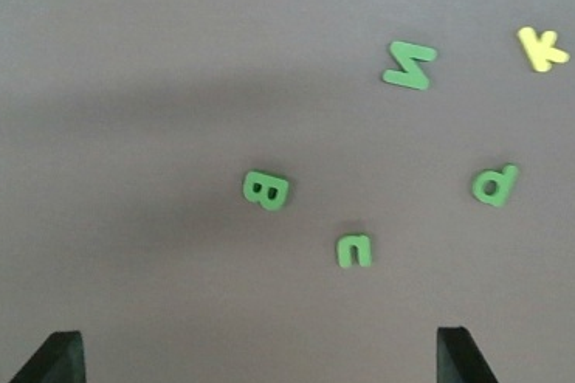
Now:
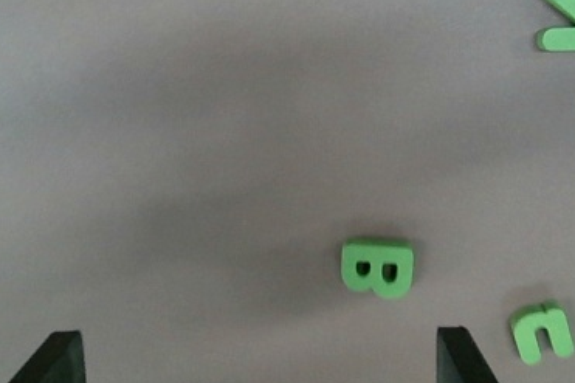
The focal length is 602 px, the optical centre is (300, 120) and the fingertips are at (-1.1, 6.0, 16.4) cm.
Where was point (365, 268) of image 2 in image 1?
[258, 187]
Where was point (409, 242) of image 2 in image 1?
[288, 178]
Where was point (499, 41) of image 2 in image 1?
[361, 71]
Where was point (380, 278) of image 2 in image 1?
[266, 195]
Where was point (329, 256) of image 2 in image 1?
[238, 179]
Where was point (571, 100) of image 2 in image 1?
[394, 113]
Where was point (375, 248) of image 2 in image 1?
[267, 177]
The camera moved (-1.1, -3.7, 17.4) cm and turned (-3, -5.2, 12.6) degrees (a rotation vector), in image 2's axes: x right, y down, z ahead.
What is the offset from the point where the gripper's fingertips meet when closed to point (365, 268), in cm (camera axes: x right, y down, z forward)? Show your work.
In image 1: (258, 187)
Lens distortion: small
Without the rotation = (258, 187) rotated by (3, 5.2, -12.6) degrees = (324, 157)
Parallax in y = 157 - 268 = -111 px
Pixels from centre = 157 - 120 = 37 px
Depth = (focal length · move down - pixels from centre · move ahead) / parallax = (602 · (-3.7) - 37 · 17.4) / (-111) = (-2227.4 - 643.8) / (-111) = -2871.2 / (-111) = 25.9 cm
Right of the camera = (x - centre x) · depth / focal length = (365 - 300) · 25.9 / 602 = 2.8 cm
Down from the camera = (y - centre y) · depth / focal length = (268 - 120) · 25.9 / 602 = 6.4 cm
Offset = (right, down, depth) - fingertips = (2.8, 6.4, 25.9) - (-1.1, 6.0, 16.4) = (3.9, 0.4, 9.5) cm
Between the fingers? no
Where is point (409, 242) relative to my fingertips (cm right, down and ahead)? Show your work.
In image 1: (288, 178)
Lens distortion: small
Without the rotation = (288, 178) rotated by (3, 5.2, -12.6) degrees = (352, 142)
Parallax in y = 142 - 242 = -100 px
Pixels from centre = 142 - 120 = 22 px
Depth = (focal length · move down - pixels from centre · move ahead) / parallax = (602 · (-3.7) - 22 · 17.4) / (-100) = (-2227.4 - 382.8) / (-100) = -2610.2 / (-100) = 26.1 cm
Right of the camera = (x - centre x) · depth / focal length = (409 - 300) · 26.1 / 602 = 4.7 cm
Down from the camera = (y - centre y) · depth / focal length = (242 - 120) · 26.1 / 602 = 5.3 cm
Offset = (right, down, depth) - fingertips = (4.7, 5.3, 26.1) - (-1.1, 6.0, 16.4) = (5.8, -0.7, 9.7) cm
Between the fingers? no
